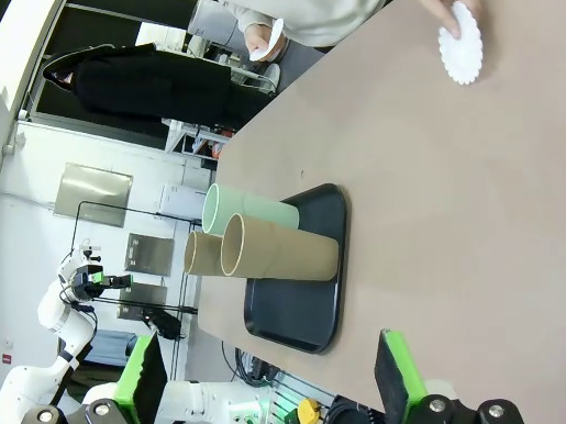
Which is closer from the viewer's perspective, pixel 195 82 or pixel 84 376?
pixel 195 82

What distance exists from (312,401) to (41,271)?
3924 mm

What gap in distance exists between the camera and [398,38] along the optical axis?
54.3cm

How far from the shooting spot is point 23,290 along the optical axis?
3.55 meters

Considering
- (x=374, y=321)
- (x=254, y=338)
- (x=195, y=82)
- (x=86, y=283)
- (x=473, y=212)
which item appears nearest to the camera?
(x=473, y=212)

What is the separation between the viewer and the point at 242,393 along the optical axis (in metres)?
0.98

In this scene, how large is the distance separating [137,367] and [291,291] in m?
0.58

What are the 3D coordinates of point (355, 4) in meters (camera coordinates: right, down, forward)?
(0.160, -0.446, 0.768)

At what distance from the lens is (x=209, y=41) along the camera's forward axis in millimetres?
3503

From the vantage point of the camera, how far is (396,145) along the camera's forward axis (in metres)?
0.51

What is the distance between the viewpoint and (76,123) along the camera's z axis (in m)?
4.09

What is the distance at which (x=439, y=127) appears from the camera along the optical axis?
0.44 meters

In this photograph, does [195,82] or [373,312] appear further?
[195,82]

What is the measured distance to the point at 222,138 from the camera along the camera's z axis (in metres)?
3.48

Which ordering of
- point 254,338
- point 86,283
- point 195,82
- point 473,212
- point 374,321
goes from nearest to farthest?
point 473,212 < point 374,321 < point 254,338 < point 86,283 < point 195,82

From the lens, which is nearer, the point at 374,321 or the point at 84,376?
the point at 374,321

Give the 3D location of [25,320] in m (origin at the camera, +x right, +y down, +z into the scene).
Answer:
(-2.735, 1.131, 3.505)

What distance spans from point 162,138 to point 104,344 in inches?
96.82

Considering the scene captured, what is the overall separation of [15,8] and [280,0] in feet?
14.45

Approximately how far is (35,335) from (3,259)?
890mm

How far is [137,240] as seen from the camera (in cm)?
421.2

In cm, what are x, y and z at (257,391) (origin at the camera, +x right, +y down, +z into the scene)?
(-6.4, 47.8, 98.5)

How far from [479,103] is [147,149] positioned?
4441mm
